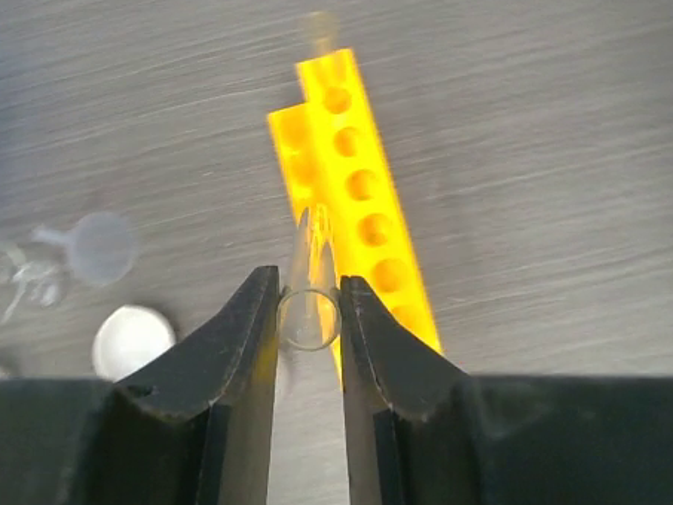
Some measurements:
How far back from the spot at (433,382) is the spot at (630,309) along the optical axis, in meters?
0.380
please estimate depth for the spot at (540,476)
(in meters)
0.032
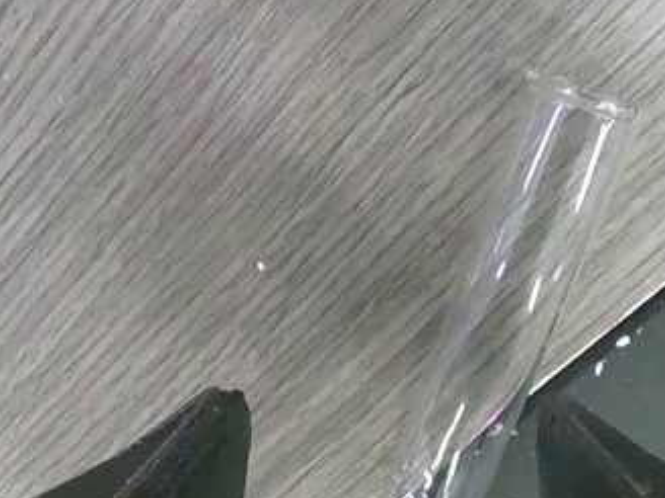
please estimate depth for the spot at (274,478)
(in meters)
0.174
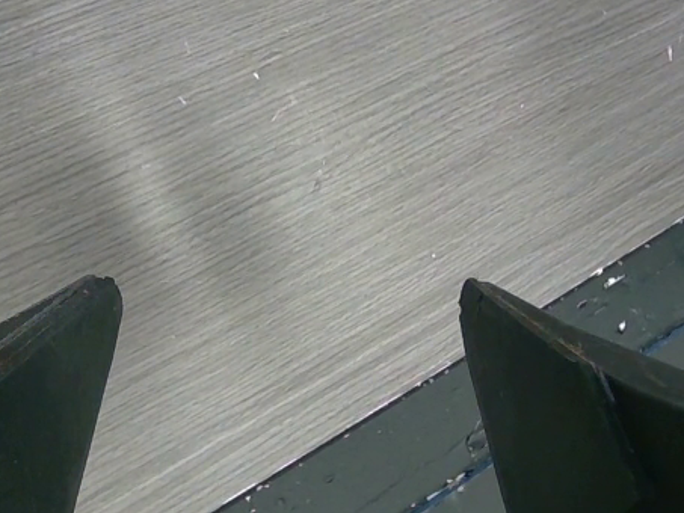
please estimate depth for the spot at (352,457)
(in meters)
0.300
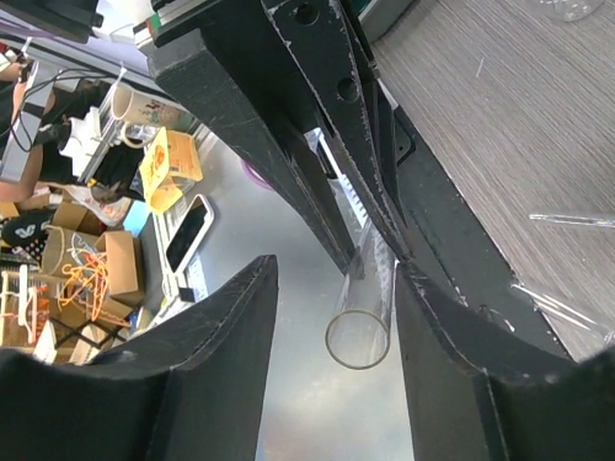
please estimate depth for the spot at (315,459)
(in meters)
0.601
